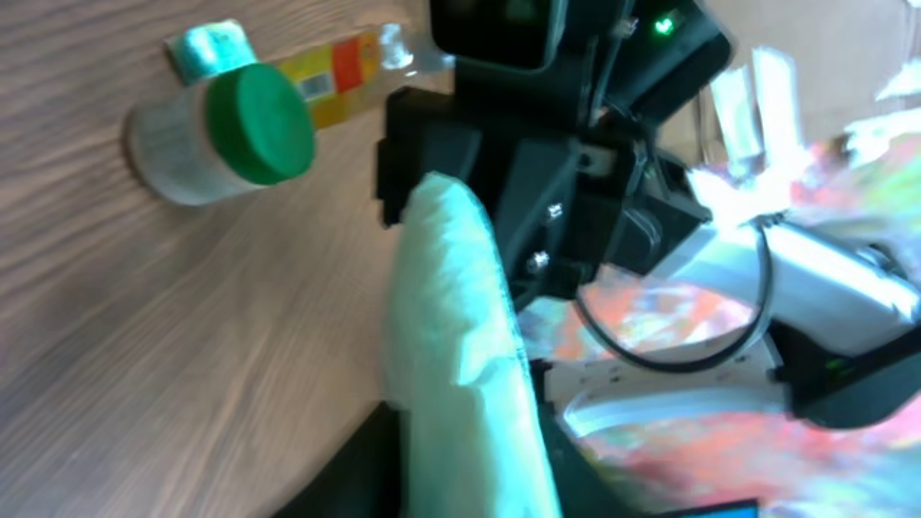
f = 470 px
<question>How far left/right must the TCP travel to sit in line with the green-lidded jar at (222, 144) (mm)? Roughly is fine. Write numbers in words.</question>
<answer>left by one hundred twenty-eight millimetres</answer>
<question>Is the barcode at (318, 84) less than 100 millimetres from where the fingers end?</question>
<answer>no</answer>
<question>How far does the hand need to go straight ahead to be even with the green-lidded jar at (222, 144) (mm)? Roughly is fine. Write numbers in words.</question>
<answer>one hundred eighty-one millimetres</answer>
